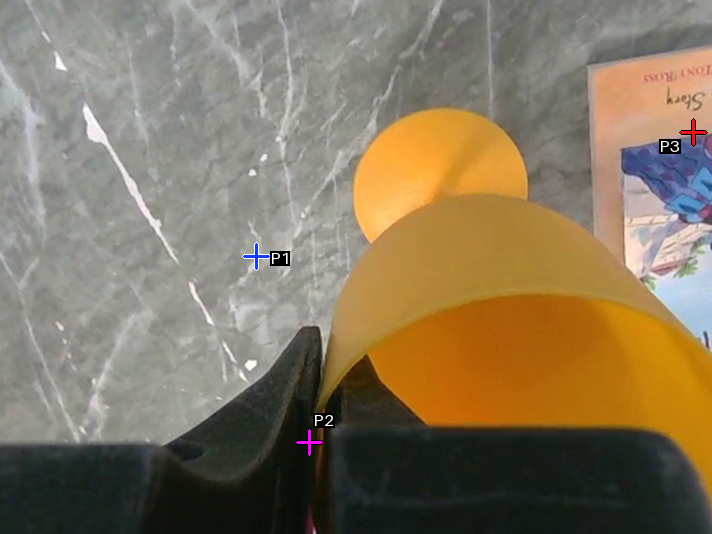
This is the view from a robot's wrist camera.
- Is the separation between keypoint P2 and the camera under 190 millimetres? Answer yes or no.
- Yes.
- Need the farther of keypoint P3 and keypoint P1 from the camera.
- Keypoint P1.
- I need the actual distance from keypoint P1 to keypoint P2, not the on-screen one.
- Around 268 millimetres.
